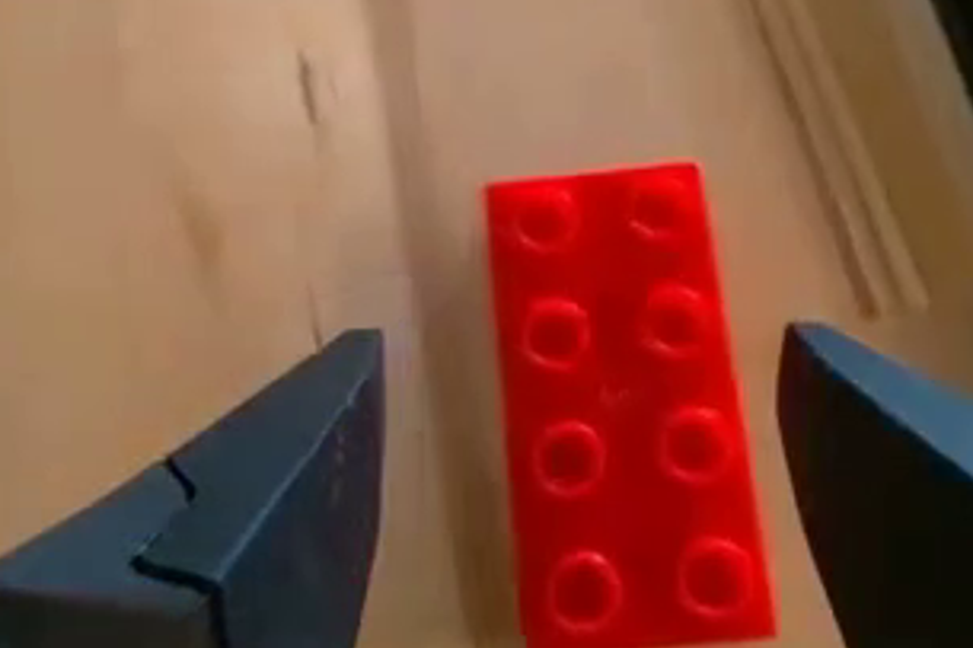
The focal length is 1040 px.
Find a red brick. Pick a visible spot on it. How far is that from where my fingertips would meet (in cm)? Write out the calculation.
Where the fingertips would meet: at (595, 366), depth: about 10.9 cm
Red brick: at (626, 406), depth: about 13.7 cm
Ahead = object depth - fingertip depth = 13.7 - 10.9 = 2.8 cm
Right of the fingertips: about 0.7 cm
Down from the fingertips: about 1.0 cm
Total distance = sqrt(ahead^2 + right^2 + down^2) = sqrt(2.8^2 + 0.7^2 + 1.0^2) = 3.1 cm
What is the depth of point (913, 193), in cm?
17.3
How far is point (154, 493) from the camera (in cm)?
6.9
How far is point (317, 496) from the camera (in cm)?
7.7
